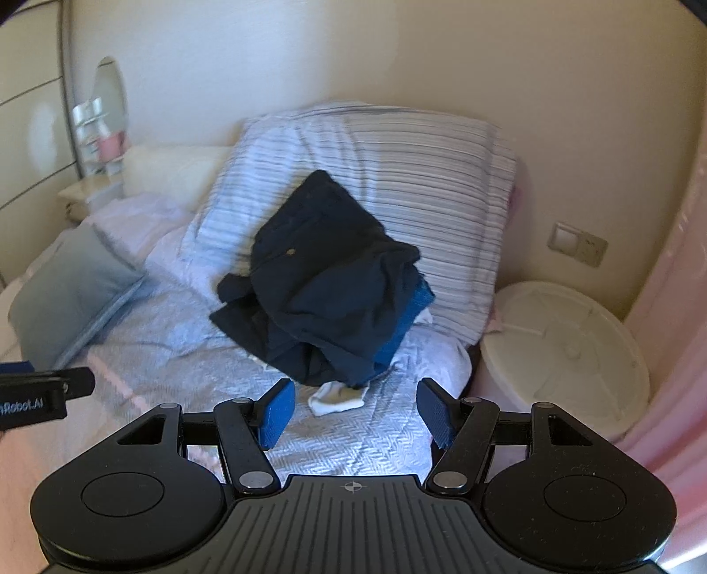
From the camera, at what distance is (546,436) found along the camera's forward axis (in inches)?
2.61

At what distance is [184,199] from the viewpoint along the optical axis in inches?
38.28

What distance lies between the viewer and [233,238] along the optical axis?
739 mm

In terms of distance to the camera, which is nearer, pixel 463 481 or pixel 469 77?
pixel 463 481

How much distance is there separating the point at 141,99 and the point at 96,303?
1.128 m

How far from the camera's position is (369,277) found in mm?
490

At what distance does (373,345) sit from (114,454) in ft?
1.501

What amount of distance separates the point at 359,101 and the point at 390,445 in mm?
798

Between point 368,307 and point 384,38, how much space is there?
75.7cm

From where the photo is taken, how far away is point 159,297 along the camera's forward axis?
698mm

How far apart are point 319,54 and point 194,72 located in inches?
21.80

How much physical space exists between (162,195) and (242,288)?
2.217 ft

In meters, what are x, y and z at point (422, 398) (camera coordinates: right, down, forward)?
(0.027, 0.035, 0.120)

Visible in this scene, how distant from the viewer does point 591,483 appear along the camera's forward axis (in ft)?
0.151

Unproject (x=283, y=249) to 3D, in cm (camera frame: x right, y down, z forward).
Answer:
(-13.2, -11.5, 63.2)

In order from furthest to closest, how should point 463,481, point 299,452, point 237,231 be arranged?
point 237,231, point 299,452, point 463,481

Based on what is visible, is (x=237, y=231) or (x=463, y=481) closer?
(x=463, y=481)

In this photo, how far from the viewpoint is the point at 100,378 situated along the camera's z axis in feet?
1.801

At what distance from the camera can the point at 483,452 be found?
6.6 centimetres

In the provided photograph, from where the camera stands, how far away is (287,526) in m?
0.045

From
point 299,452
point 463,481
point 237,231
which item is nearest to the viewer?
point 463,481

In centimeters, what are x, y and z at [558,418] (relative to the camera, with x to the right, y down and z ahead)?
(5.8, 3.1, 7.5)

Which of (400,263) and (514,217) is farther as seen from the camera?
(514,217)
